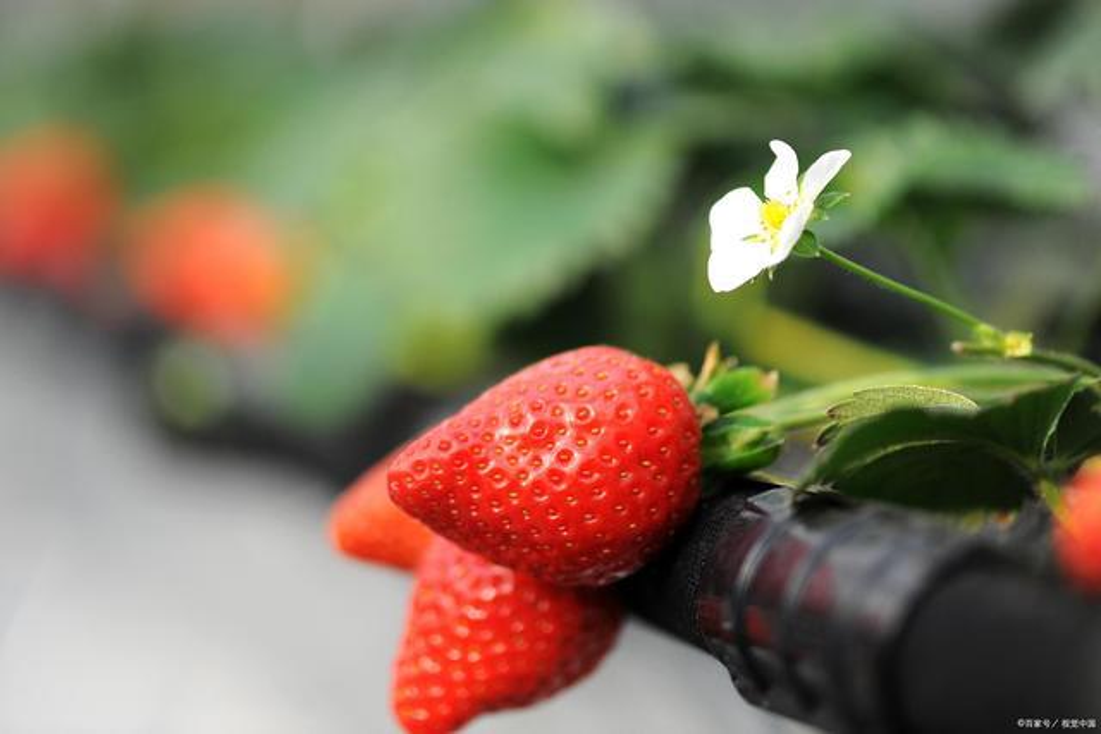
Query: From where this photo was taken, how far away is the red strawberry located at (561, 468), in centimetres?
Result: 29.5 cm
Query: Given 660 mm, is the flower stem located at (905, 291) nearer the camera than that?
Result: yes
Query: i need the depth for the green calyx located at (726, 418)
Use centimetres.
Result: 31.0 cm
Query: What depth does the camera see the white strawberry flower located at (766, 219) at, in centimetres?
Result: 29.8 cm
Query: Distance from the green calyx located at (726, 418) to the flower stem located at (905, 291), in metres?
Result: 0.038 m
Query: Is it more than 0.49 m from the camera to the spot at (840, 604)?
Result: no
